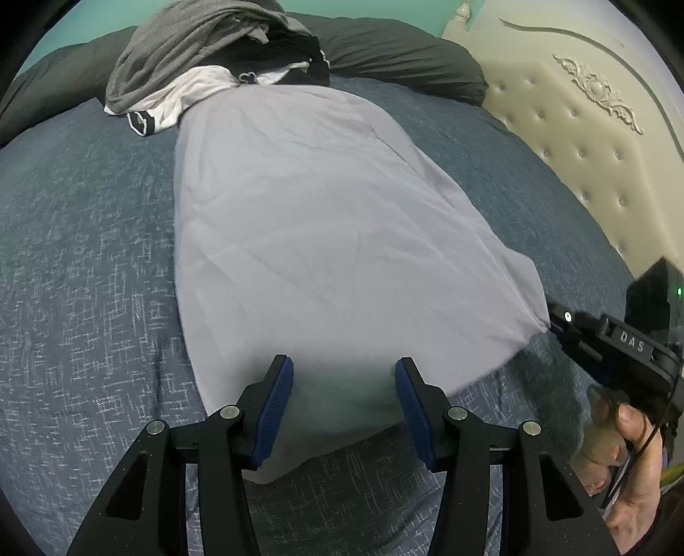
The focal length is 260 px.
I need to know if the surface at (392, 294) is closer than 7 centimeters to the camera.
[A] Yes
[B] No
[B]
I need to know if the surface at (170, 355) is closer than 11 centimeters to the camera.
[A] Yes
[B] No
[B]
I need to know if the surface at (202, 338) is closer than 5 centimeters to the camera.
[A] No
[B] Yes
[A]
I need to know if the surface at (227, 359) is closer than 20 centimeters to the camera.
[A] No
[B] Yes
[B]
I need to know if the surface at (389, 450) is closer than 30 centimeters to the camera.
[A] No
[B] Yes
[B]
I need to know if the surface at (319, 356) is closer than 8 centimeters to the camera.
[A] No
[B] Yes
[A]
